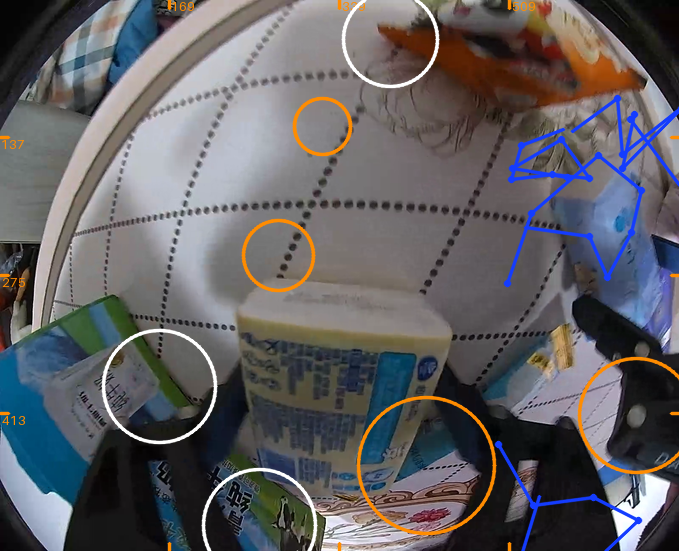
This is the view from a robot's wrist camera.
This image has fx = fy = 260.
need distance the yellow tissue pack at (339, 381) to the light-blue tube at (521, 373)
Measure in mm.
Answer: 84 mm
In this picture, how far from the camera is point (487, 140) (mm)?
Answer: 65 mm
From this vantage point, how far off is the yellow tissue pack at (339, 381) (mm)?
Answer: 70 mm
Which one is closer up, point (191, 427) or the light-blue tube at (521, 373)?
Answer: Point (191, 427)
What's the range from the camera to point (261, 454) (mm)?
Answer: 87 mm
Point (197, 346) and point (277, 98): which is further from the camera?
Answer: Point (197, 346)
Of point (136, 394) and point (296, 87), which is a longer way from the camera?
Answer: Point (136, 394)
